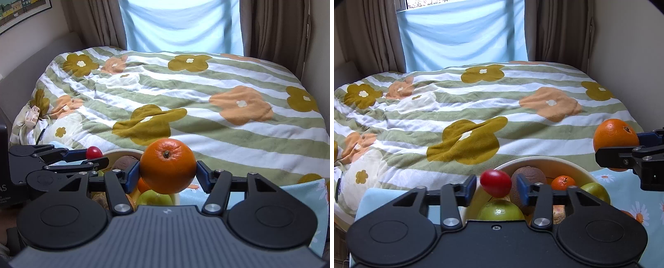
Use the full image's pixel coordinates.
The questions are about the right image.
Input: Calculate the distance from the blue drape at [462, 31] to the small tangerine at [563, 182].
Output: 53.4 inches.
Input: Tell me: the striped floral quilt at [478, 107] or the small tangerine at [563, 182], which is nearer the camera?
Output: The small tangerine.
Input: distance camera the cream bowl at [540, 159]
Output: 8.2 inches.
Input: Compute the depth of the blue drape at [462, 31] in camera coordinates.
Output: 40.3 inches.
Input: The small red tomato at [496, 185] and the light blue daisy cloth at [623, 185]: how much farther off is the second one?
Output: 2.3 inches.
Input: Can you tell how much farther the camera is from the spot at [565, 103] than from the spot at [570, 126]?
Output: 3.5 inches.
